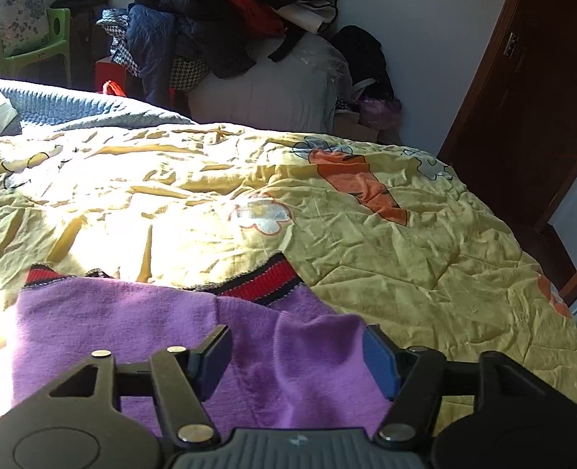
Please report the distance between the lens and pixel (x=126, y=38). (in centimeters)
99.1 cm
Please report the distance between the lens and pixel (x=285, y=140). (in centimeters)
48.0 cm
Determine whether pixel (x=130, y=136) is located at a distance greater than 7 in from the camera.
yep
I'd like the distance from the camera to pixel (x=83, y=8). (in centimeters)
148.9 cm
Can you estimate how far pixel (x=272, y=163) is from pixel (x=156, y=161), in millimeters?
143 mm
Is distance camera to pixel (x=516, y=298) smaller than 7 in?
nope
